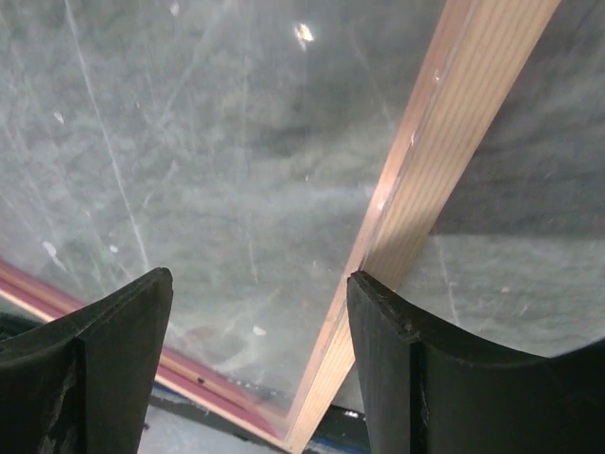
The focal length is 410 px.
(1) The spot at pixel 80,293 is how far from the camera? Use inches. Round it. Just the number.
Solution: 13
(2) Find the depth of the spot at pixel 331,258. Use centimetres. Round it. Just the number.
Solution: 18
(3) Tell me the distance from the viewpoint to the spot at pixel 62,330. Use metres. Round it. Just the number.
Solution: 0.08
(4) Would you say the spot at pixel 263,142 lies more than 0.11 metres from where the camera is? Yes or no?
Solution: Yes
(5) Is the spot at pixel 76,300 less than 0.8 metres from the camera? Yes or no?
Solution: Yes
